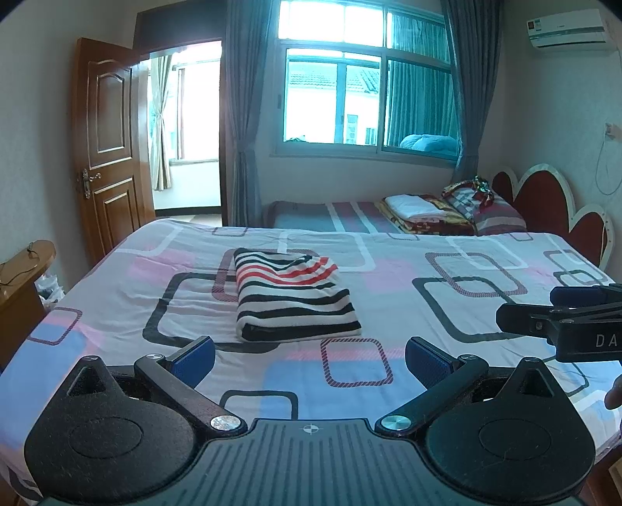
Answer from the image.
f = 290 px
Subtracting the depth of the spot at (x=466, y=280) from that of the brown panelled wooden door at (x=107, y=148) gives 86 cm.
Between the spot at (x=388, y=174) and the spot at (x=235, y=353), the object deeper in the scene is the spot at (x=388, y=174).
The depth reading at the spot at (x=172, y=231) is 85 cm.
